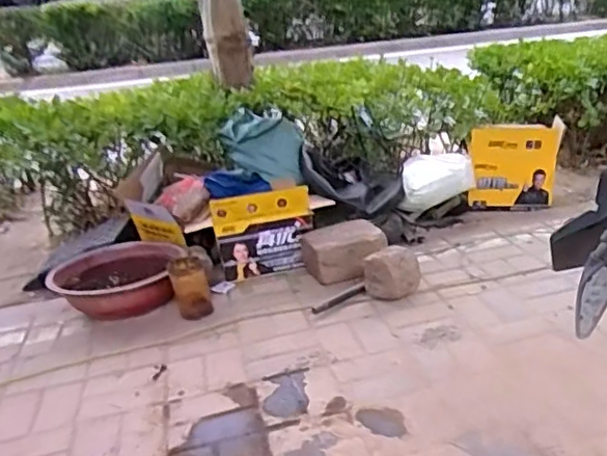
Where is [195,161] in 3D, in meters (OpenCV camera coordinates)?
(-0.374, -0.222, 2.328)

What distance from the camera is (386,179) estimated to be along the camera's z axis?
7.769ft

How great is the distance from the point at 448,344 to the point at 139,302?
868 millimetres

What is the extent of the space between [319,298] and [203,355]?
0.39m

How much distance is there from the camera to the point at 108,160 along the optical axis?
7.591 ft

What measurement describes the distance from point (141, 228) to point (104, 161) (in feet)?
1.40

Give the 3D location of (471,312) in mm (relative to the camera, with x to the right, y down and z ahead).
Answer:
(465, 231, 1599)

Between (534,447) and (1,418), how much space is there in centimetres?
115.3

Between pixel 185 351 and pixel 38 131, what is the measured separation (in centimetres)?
100.6

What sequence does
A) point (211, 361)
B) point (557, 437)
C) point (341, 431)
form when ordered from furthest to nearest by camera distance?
point (211, 361) → point (341, 431) → point (557, 437)

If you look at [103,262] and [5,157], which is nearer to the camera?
[103,262]

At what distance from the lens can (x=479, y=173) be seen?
2.33 meters

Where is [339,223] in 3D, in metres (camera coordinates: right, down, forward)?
(0.127, -0.006, 2.010)

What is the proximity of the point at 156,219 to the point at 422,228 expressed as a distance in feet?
3.10

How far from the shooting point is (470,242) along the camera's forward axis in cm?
207.3

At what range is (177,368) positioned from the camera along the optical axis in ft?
4.89

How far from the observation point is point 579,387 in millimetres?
1188

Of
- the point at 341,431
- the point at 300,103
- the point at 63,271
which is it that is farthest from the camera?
the point at 300,103

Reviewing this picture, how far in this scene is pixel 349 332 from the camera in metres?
1.54

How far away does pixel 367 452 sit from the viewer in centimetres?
112.0

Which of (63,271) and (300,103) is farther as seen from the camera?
(300,103)

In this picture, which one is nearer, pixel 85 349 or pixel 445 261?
pixel 85 349

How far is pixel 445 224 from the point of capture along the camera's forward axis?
226.5 centimetres
